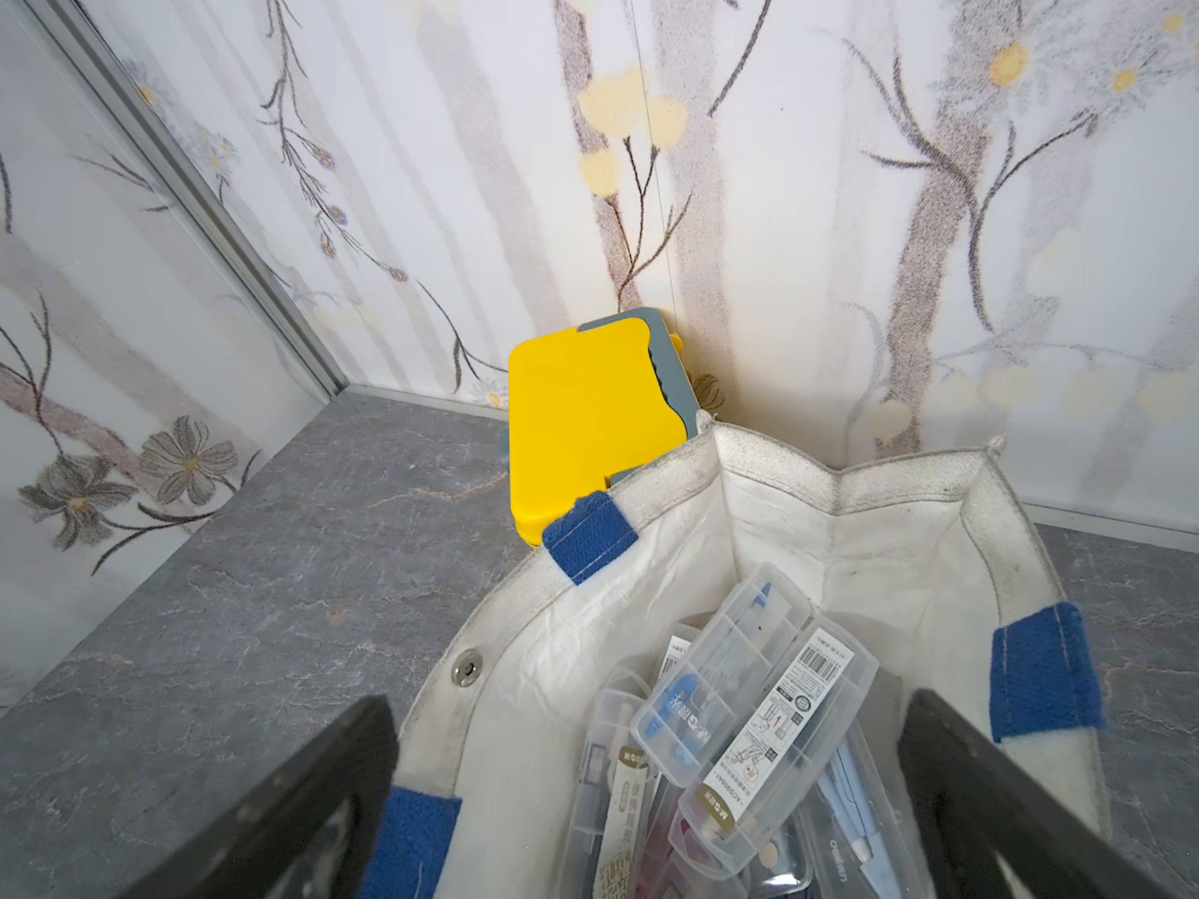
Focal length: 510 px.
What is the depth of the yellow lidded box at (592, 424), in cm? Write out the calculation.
Real size ≈ 15.5 cm
Opposite edges: (509, 450), (695, 394)
Size in the image = √((695 - 509)² + (450 - 394)²) = 194 px
Depth = focal length · real size / size in the image = 510 · 15.5 / 194 = 40.7 cm
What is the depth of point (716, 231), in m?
0.439
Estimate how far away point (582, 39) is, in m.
0.378
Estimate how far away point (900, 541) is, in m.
0.255
